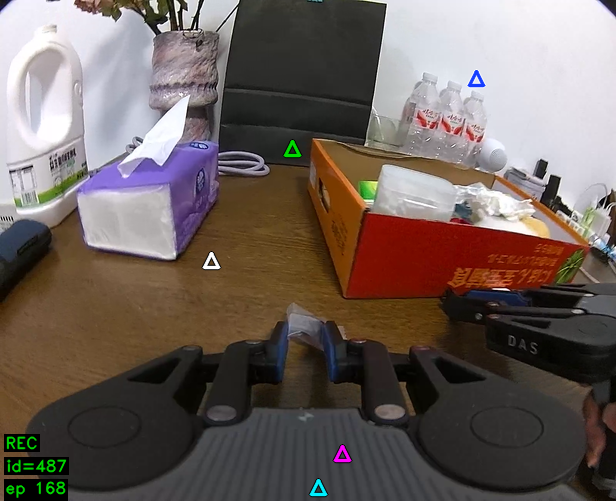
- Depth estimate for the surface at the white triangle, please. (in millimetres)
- Around 233 millimetres.
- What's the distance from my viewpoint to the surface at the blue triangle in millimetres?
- Approximately 490 millimetres.
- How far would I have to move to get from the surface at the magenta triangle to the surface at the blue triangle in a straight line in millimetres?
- It's about 751 millimetres.
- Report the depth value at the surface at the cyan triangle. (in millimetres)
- About 38 millimetres from the camera.
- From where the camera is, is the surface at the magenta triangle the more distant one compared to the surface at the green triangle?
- No
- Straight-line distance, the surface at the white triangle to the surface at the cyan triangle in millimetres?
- Looks like 214 millimetres.
